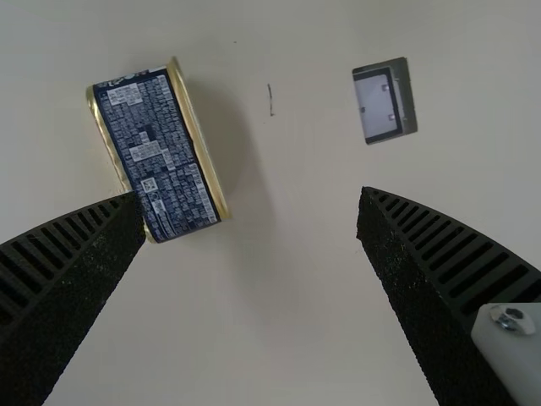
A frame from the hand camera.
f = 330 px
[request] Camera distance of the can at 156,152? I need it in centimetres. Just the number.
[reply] 17.7
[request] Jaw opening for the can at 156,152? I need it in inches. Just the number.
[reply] 1.9
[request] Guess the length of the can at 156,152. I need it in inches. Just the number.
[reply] 3.6
